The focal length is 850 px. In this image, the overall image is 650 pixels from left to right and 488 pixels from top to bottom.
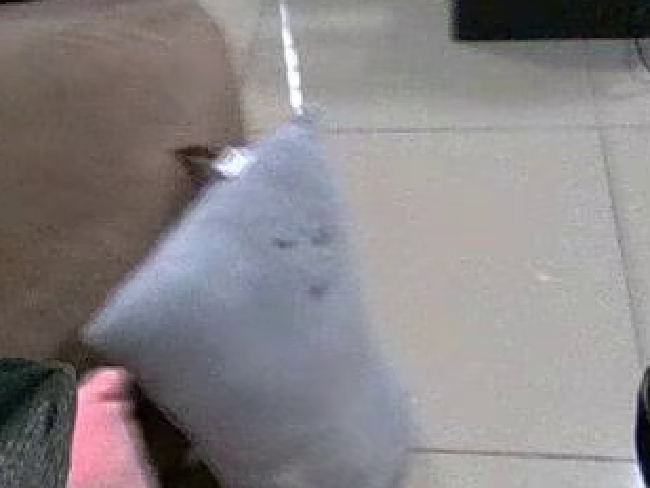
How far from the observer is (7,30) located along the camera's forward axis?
0.865 m

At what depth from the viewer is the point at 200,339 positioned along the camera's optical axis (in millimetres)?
621

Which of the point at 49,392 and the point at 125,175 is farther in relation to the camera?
the point at 125,175

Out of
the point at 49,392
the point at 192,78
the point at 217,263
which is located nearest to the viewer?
the point at 49,392

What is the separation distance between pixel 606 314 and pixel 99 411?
65.0cm

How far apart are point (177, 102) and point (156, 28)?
0.402ft

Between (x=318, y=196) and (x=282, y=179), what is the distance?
3.6 cm

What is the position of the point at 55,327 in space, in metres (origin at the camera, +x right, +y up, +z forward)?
(-0.198, -0.062, 0.620)

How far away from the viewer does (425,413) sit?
94.0 centimetres

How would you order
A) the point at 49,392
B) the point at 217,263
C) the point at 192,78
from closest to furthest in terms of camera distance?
the point at 49,392, the point at 217,263, the point at 192,78

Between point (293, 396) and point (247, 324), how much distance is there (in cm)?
8.2

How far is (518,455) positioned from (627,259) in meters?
0.317

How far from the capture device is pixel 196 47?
0.844m

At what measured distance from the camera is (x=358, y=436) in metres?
0.764

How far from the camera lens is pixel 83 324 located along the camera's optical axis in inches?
24.90

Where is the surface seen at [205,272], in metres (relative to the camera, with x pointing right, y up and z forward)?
(-0.090, -0.022, 0.633)

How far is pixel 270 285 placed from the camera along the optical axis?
2.168 feet

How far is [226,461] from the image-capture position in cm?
69.2

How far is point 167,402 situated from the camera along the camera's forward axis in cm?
64.1

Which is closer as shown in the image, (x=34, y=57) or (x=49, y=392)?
(x=49, y=392)

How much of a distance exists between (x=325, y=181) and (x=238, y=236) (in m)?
0.105

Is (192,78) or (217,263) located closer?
(217,263)

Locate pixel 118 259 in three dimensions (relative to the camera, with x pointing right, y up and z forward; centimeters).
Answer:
(-16.1, -1.3, 66.2)
